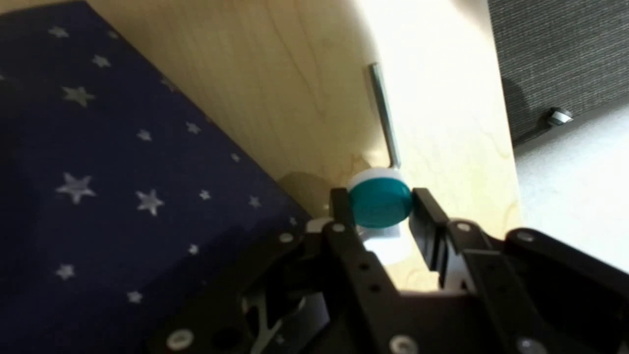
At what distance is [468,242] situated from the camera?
11.8cm

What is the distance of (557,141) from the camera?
58.1cm

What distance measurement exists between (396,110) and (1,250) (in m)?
0.164

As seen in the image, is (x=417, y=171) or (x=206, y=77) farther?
(x=417, y=171)

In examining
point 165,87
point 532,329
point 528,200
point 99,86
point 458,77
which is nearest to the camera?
point 532,329

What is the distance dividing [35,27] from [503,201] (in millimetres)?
239

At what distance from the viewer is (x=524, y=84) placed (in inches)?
40.24

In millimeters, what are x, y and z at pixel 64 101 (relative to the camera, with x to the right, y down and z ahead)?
(-81, -25, 116)

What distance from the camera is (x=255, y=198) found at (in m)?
0.161

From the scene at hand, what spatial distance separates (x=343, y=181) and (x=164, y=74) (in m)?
0.104

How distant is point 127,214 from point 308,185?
0.341 feet

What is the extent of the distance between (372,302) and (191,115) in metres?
0.120

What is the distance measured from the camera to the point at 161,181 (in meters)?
0.126

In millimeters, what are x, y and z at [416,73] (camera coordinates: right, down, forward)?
(51, -53, 183)

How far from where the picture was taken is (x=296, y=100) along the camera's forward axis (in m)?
0.180

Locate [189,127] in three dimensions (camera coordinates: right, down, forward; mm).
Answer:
(-55, -22, 157)

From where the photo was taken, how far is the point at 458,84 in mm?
188

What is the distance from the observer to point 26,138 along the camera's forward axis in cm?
10.0

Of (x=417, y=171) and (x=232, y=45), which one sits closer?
(x=232, y=45)

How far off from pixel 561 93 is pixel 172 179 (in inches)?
47.84

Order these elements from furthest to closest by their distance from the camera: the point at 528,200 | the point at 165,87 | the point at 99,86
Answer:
the point at 528,200
the point at 165,87
the point at 99,86

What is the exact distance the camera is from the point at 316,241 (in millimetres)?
127

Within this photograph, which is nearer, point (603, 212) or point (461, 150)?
point (461, 150)
